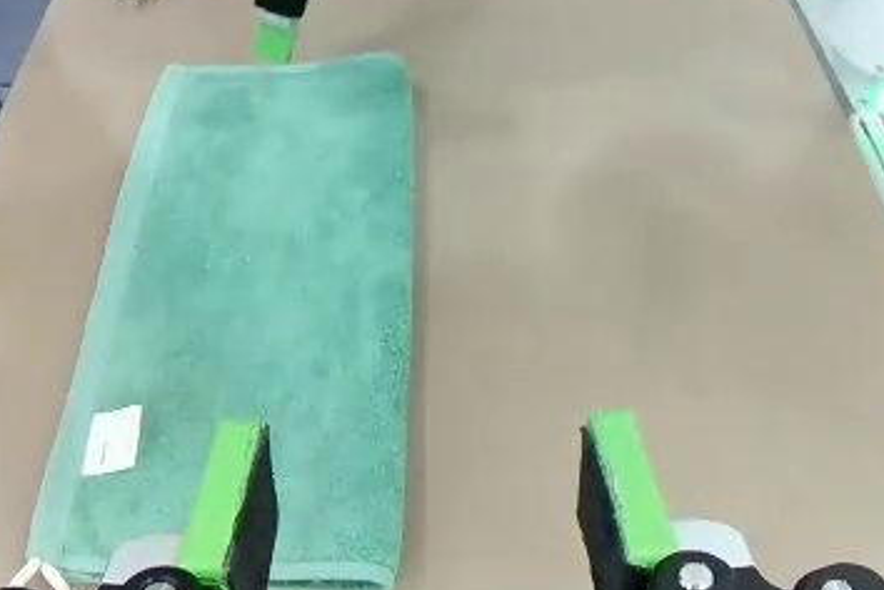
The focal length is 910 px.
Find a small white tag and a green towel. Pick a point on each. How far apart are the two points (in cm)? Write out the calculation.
Small white tag: at (116, 431), depth ~ 42.4 cm
Green towel: at (255, 286), depth ~ 49.0 cm
Difference in the image plane ~ 9.1 cm
Depth difference = 49.0 - 42.4 = 6.6 cm
Total distance = sqrt(difference in the image plane**2 + depth difference**2) = sqrt(9.1**2 + 6.6**2) = 11.2 cm
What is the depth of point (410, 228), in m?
0.520
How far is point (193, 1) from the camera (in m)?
0.663
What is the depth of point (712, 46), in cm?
65.8
